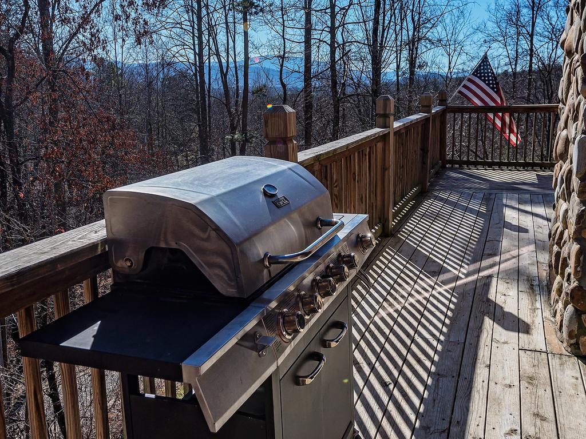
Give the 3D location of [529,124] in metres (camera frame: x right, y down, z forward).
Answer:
(8.51, -3.41, 19.20)

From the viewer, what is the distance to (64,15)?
12094 mm

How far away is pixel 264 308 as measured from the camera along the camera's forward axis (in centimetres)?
130

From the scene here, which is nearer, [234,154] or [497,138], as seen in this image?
[234,154]

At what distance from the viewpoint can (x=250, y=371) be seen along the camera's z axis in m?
1.23

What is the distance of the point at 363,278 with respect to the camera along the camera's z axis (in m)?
4.23

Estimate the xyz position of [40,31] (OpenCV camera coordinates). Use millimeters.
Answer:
(-5462, -4086, 11547)

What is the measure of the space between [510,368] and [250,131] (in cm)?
1427

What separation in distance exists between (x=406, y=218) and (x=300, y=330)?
4756mm

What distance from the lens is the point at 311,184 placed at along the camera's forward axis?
6.15 ft

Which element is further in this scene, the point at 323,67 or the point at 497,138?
the point at 497,138

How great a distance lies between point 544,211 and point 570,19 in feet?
10.9

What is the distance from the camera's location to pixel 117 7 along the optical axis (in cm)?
1427

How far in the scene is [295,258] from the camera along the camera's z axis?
4.78 ft

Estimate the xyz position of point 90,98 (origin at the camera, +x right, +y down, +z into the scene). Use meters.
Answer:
(-4.89, -2.94, 12.88)

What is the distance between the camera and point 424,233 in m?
5.42

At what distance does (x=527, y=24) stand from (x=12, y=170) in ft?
52.7

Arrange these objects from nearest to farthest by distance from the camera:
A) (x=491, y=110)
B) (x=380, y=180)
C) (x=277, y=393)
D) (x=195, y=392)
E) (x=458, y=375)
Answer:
(x=195, y=392), (x=277, y=393), (x=458, y=375), (x=380, y=180), (x=491, y=110)

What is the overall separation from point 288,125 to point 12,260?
158 centimetres

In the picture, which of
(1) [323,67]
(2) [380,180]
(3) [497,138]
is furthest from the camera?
(3) [497,138]

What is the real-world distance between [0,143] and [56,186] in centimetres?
141

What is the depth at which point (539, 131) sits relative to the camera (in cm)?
1905

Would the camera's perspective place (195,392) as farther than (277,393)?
No
